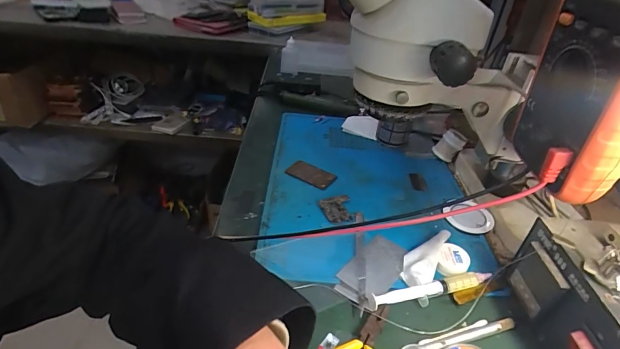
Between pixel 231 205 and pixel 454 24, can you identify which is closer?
pixel 454 24

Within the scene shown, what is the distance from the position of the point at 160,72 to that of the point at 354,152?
0.866 m

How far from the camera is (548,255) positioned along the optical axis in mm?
284

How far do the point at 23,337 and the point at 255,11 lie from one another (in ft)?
3.617

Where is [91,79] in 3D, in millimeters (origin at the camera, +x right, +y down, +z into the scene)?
(-638, -276, 1049)

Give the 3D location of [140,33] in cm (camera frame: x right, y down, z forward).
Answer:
(-39.8, -33.1, 84.4)

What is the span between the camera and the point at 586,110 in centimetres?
22.0

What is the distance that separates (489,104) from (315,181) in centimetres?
21.5

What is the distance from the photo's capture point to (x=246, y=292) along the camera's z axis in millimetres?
236

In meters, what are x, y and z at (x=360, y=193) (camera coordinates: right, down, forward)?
(0.066, 0.024, 0.468)

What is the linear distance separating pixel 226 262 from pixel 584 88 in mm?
258

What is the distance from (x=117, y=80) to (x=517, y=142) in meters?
1.148

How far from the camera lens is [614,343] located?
0.227m

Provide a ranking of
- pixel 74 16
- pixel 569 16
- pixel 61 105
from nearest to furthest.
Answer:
pixel 569 16 → pixel 74 16 → pixel 61 105

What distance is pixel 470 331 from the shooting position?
302mm

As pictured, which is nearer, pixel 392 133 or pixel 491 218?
pixel 491 218

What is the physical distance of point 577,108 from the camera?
22.9 centimetres

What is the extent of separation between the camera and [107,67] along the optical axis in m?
1.113

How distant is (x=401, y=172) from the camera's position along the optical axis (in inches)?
19.62

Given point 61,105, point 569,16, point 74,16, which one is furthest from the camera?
point 61,105

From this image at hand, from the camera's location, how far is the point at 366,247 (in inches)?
14.57

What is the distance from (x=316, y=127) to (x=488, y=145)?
27.1cm

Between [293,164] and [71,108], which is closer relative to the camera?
[293,164]
